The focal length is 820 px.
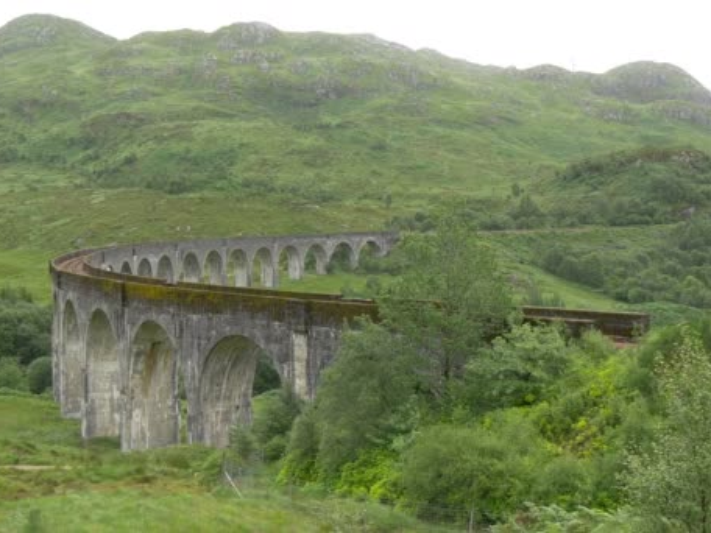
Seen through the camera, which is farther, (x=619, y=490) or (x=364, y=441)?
(x=364, y=441)

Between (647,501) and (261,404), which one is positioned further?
(261,404)

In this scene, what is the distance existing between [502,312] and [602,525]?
10.2 metres

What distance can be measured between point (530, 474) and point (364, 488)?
5.16 m

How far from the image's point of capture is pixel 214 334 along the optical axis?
33187mm

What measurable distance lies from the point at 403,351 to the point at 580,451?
6.05 m

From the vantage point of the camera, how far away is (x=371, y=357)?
23.5 meters

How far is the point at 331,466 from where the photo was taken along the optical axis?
77.3 feet

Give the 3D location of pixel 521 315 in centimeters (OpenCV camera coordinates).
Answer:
(499, 148, 2441)

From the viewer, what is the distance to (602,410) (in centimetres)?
2017

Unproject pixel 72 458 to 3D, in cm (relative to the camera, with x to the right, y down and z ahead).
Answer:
(-1186, 809, 3493)

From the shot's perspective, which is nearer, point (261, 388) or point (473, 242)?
point (473, 242)

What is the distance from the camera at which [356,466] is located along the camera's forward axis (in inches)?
899

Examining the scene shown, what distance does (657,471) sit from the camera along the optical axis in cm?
1170

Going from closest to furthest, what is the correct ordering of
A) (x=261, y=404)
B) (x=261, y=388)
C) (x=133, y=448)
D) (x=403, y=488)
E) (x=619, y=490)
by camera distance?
(x=619, y=490), (x=403, y=488), (x=133, y=448), (x=261, y=404), (x=261, y=388)

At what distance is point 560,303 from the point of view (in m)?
67.8

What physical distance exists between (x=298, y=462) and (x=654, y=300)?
60525mm

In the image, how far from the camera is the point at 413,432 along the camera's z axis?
847 inches

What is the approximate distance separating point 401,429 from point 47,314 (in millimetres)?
50749

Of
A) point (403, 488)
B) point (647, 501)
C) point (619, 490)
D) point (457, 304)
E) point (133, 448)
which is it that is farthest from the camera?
point (133, 448)

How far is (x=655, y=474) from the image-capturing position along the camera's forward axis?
1155cm

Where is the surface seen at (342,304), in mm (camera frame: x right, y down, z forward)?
(-453, 1325, 28407)

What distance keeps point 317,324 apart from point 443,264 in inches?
270
